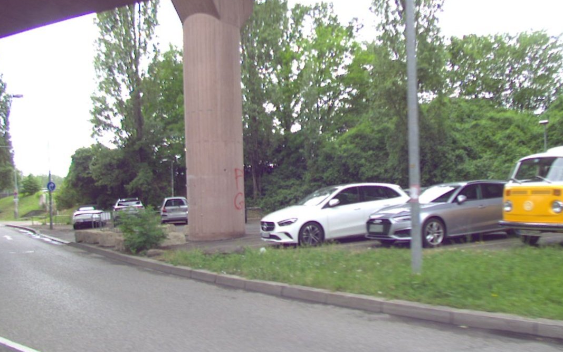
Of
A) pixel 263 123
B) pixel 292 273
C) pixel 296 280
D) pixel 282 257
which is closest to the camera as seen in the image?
pixel 296 280

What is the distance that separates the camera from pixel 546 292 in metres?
6.93

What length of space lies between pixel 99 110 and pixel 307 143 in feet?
54.7

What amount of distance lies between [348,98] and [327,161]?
15777 mm

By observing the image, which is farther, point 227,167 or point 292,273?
point 227,167

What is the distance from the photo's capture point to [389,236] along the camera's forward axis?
11.9 metres

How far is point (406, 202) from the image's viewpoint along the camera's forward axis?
12140 mm

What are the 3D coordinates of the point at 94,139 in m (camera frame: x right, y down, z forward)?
(-15.13, -2.83, 42.78)

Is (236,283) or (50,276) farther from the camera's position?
(50,276)

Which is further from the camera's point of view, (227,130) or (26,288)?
(227,130)

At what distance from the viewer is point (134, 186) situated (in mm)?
40371

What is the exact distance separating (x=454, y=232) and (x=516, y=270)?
13.0 feet

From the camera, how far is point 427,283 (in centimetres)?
783

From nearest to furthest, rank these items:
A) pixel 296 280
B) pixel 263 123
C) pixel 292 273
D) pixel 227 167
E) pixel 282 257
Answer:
pixel 296 280 → pixel 292 273 → pixel 282 257 → pixel 227 167 → pixel 263 123

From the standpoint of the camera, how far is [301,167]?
38.3m

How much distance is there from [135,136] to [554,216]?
132 feet

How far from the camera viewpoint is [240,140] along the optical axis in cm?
1823

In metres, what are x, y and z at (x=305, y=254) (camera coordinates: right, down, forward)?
(0.51, 1.59, 10.92)

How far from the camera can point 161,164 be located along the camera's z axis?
141 ft

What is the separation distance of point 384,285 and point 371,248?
10.3 feet

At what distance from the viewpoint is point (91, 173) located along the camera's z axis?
147 feet

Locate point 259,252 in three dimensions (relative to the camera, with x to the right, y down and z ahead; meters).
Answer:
(-0.48, 1.63, 11.41)

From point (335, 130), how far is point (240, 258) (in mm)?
27065
